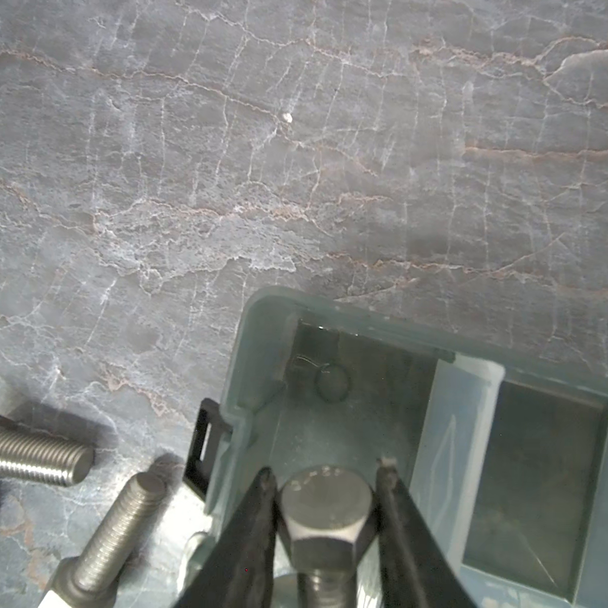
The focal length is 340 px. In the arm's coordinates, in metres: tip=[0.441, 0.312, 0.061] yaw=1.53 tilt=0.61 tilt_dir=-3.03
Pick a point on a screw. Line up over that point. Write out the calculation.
Screw: pixel (327, 518)
Where the gripper would land: (322, 490)
Gap right in the picture ≈ 0.003 m
Gap up in the picture ≈ 0.002 m
Picture right, in the arm's axes = (cos(yaw), sin(yaw)) = (cos(1.53), sin(1.53)) = (0.041, 0.999)
Picture up, in the arm's axes = (-sin(yaw), cos(yaw)) = (-0.999, 0.041)
Move = gap right * picture right + gap up * picture up = 0.003 * (0.041, 0.999) + 0.002 * (-0.999, 0.041) = (-0.002, 0.003) m
New position = tip + move = (0.441, 0.312) + (-0.002, 0.003) = (0.439, 0.315) m
Distance to move = sqrt((-0.002)^2 + 0.003^2) = 0.004 m
Lined up to begin with (within 0.02 m)? 0.004 < 0.02, so yes
